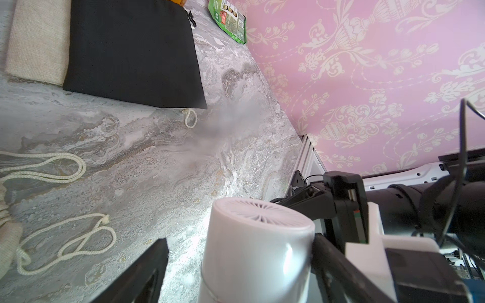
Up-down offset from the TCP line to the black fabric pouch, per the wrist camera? 8.0 centimeters up
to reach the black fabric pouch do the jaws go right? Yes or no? no
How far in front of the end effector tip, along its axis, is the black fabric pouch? 26.3 centimeters
